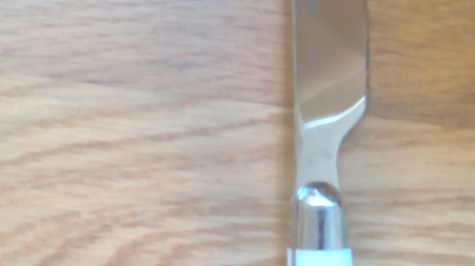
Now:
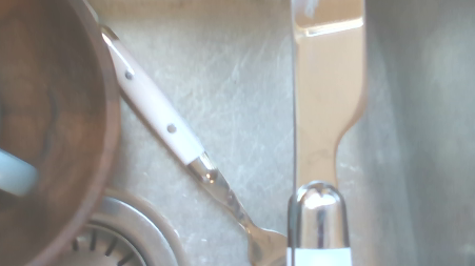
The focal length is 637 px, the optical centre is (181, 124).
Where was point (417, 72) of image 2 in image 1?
out of view
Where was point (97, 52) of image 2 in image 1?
out of view
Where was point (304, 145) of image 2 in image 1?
moved
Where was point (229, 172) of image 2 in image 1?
out of view
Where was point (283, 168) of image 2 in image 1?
out of view
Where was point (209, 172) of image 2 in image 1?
out of view
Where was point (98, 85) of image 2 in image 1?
out of view
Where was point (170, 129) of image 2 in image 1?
out of view
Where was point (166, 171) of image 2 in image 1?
out of view
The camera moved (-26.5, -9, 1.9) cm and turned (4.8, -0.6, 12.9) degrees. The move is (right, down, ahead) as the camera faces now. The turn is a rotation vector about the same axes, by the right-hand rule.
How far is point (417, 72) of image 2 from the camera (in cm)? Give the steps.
Match in image 1: out of view, so can't triangulate
Depth ≈ 28.3 cm
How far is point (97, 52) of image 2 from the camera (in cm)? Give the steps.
Match in image 1: out of view, so can't triangulate
Depth ≈ 28.7 cm
